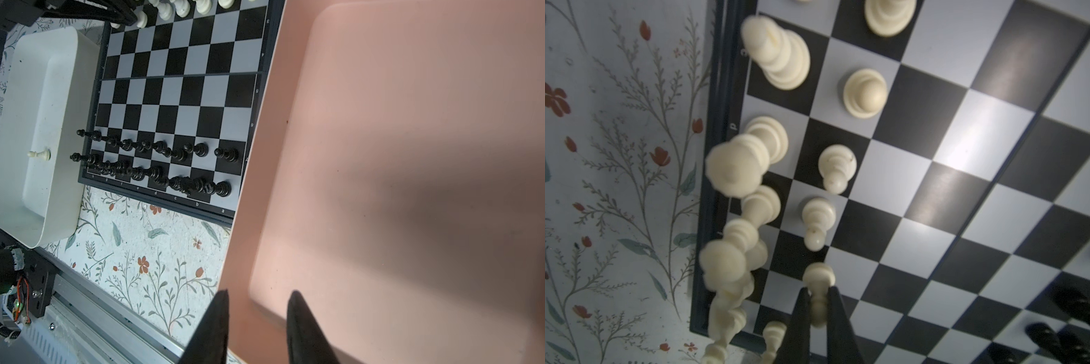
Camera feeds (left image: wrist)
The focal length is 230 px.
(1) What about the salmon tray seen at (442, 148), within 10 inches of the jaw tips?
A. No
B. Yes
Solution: B
